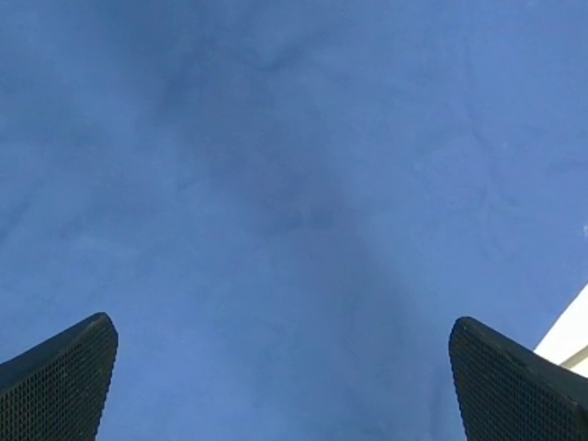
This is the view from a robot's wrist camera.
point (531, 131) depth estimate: 375 mm
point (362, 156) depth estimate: 364 mm
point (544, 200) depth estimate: 392 mm
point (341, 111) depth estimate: 354 mm
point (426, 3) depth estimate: 341 mm
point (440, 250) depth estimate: 393 mm
